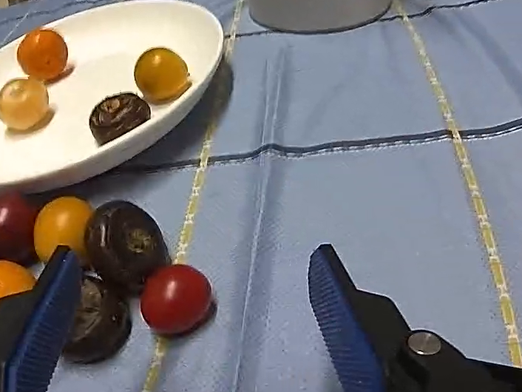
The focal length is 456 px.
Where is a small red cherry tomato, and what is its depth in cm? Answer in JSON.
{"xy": [175, 297], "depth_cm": 18.0}
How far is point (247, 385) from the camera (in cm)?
16.2
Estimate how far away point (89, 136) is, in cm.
31.9
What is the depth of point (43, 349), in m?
0.085
